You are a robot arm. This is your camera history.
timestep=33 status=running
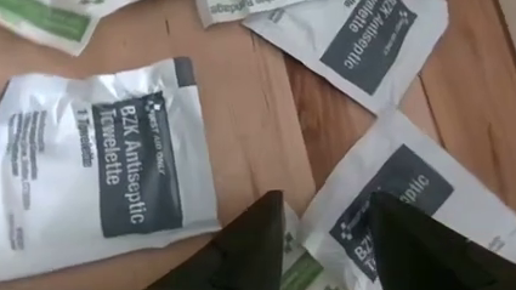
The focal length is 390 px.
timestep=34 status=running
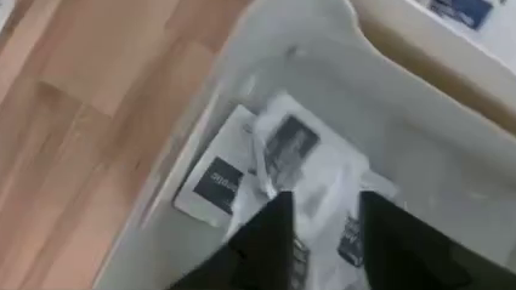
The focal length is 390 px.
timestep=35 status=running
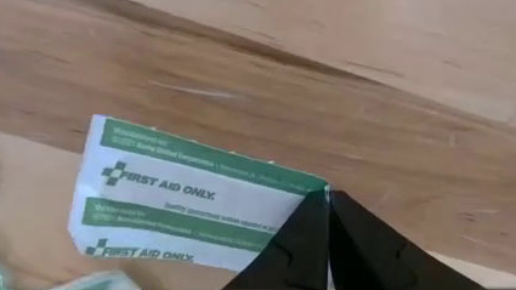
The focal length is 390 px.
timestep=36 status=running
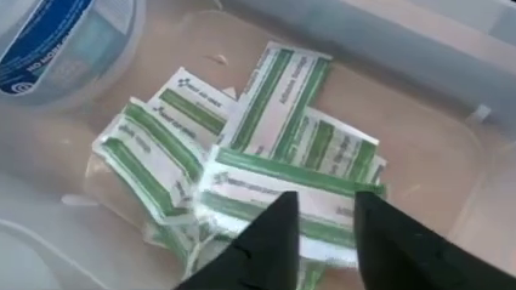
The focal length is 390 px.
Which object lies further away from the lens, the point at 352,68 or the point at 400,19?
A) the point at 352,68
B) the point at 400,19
A
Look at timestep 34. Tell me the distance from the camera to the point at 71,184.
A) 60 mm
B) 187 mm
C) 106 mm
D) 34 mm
B
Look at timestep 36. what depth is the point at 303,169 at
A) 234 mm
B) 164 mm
B
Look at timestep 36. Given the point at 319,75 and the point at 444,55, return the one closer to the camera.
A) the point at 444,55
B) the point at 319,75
A
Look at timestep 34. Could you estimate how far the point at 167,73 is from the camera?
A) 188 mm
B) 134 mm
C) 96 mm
A
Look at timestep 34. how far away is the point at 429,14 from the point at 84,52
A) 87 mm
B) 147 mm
B
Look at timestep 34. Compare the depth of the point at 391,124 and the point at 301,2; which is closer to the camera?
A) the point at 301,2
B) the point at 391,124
A
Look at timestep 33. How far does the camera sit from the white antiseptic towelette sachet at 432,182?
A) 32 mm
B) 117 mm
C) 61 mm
B
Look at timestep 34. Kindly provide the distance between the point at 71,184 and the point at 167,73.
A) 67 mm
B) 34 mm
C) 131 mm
A
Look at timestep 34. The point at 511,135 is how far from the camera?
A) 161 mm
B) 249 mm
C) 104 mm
A
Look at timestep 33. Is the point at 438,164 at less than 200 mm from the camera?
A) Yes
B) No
A
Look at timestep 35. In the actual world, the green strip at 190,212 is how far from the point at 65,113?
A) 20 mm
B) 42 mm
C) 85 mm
B
